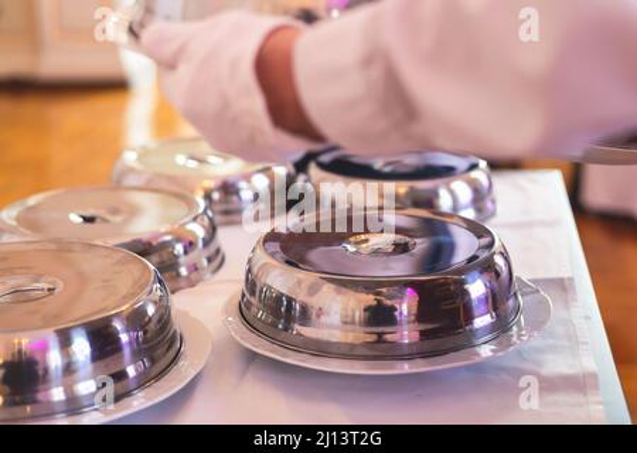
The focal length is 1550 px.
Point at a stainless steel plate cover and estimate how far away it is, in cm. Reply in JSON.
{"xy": [382, 289], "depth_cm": 135.2}
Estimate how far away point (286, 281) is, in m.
1.39
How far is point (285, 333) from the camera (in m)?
1.38
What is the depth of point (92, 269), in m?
1.42
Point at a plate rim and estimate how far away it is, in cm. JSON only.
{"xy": [399, 365], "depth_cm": 133.1}
